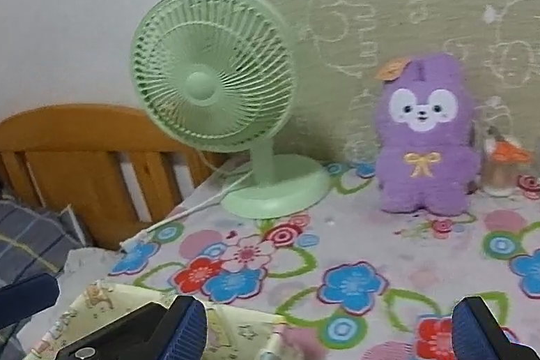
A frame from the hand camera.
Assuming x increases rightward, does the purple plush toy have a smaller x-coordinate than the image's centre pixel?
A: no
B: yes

A

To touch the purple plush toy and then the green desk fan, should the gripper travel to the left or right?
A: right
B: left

B

